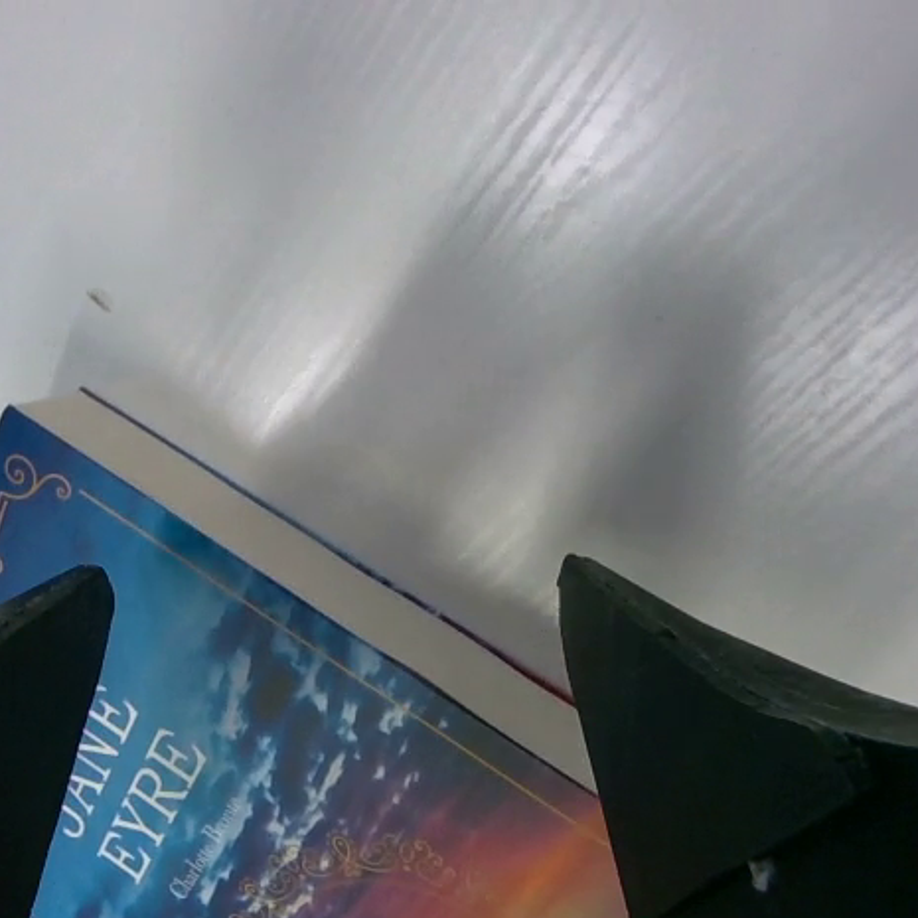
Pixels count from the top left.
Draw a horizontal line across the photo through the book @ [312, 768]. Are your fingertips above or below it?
above
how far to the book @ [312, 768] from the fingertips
around 1.8 in
